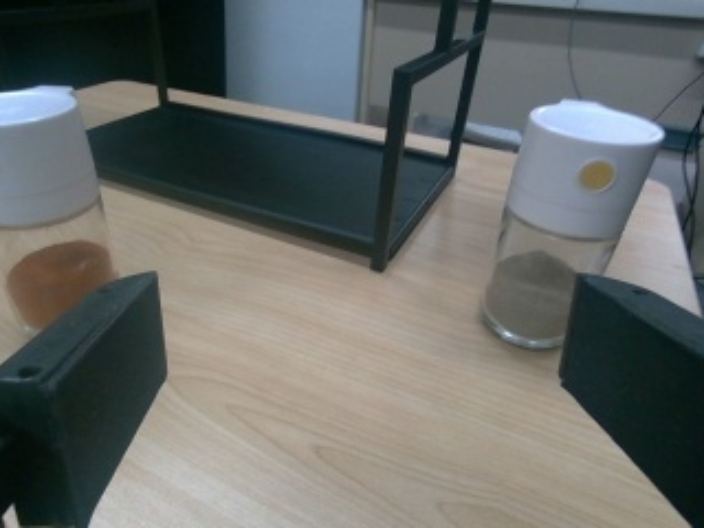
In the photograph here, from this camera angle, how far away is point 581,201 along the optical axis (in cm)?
24.0

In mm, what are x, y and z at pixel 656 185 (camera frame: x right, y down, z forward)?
(335, -86, 548)

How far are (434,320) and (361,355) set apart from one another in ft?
0.200

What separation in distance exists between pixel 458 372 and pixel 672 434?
20.6cm

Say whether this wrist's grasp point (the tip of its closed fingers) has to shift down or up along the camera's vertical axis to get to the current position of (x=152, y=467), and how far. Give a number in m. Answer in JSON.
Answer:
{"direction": "down", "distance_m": 0.084}

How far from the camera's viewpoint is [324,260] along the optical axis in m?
0.370

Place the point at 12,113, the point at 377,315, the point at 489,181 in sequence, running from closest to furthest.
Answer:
the point at 12,113
the point at 377,315
the point at 489,181

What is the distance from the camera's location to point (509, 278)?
0.930ft

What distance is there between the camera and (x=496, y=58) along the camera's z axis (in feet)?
4.934

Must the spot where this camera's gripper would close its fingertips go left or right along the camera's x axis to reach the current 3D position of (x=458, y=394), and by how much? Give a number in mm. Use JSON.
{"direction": "right", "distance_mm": 57}

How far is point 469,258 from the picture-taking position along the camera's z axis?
38.7cm

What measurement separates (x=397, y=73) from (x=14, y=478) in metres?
0.270

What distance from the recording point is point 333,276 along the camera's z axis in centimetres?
35.4

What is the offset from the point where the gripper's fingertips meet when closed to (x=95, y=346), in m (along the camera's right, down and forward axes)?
(-0.039, 0.003, -0.045)

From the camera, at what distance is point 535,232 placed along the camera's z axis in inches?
10.19

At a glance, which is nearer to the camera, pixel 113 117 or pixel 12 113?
pixel 12 113

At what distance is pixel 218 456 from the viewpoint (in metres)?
0.220

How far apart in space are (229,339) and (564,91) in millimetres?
1495

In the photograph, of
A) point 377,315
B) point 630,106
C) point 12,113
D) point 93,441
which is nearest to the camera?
point 93,441

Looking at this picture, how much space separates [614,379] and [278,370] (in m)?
0.205

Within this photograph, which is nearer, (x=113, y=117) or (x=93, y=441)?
(x=93, y=441)

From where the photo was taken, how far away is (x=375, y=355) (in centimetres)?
28.5

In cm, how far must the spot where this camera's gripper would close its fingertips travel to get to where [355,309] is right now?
21.0

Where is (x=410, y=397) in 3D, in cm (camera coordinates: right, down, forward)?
(3.1, 7.2, 26.0)

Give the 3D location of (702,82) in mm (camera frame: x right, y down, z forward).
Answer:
(936, -485, 1339)

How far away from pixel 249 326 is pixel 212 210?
164mm

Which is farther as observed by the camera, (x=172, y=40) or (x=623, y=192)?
(x=172, y=40)
